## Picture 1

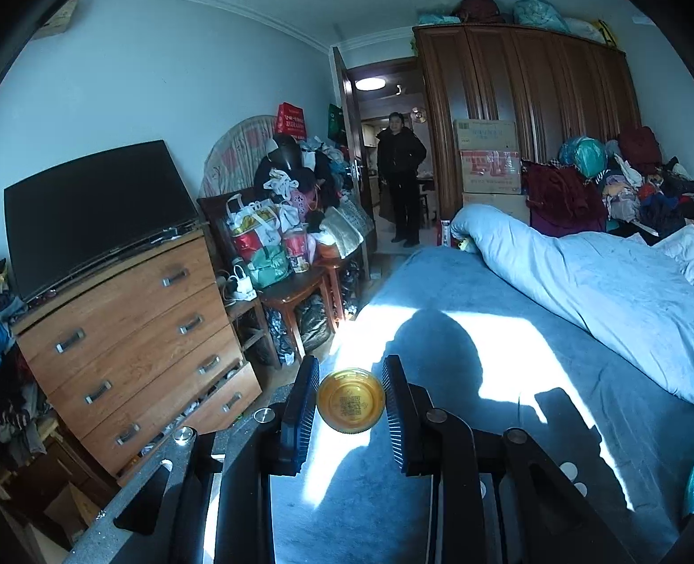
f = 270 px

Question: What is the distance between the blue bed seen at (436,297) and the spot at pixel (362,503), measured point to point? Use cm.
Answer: 67.8cm

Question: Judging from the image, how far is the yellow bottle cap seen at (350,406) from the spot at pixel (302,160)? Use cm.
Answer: 174.6cm

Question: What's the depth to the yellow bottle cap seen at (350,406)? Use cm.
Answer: 9.9cm

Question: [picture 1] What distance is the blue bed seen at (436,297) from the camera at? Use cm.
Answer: 85.5cm

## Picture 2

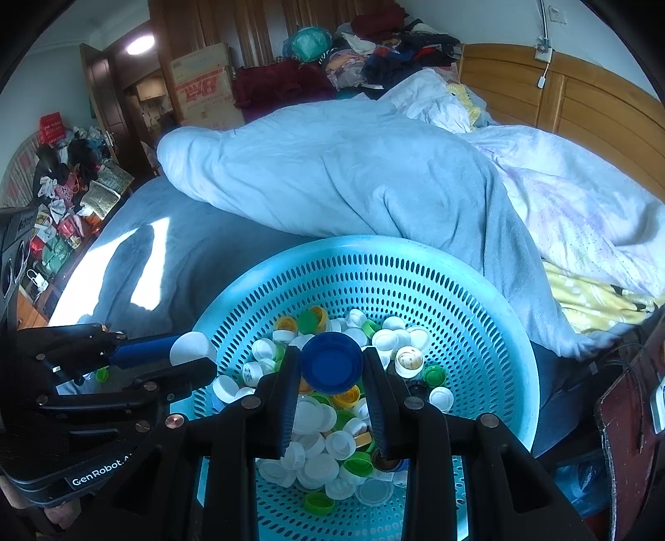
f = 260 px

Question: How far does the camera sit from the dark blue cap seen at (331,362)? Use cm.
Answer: 11.3cm

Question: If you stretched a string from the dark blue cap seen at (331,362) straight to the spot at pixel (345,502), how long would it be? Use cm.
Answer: 20.8cm

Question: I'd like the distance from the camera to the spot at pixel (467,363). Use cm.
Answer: 26.2cm

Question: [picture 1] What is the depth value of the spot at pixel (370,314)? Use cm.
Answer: 79.9cm

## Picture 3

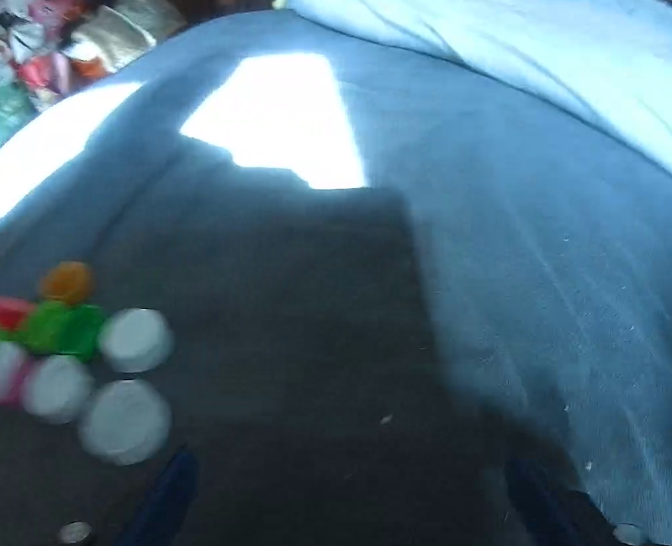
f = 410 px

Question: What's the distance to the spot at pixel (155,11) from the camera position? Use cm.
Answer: 142.6cm

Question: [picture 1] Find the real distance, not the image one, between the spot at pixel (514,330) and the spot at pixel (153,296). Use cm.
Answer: 109.2cm

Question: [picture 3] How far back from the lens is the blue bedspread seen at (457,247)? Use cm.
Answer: 20.3cm

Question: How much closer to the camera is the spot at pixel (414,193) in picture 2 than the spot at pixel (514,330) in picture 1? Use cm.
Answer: 23.6cm

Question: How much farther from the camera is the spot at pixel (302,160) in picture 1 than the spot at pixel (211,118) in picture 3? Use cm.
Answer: 123.9cm

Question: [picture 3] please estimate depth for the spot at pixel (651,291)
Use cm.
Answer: 17.4cm

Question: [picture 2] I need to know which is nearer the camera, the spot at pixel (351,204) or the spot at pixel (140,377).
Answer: the spot at pixel (140,377)

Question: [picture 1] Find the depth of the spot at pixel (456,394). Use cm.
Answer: 47.2cm

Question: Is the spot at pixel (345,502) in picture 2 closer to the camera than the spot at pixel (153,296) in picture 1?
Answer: yes

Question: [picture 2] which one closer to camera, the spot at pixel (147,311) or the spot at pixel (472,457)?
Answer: the spot at pixel (472,457)

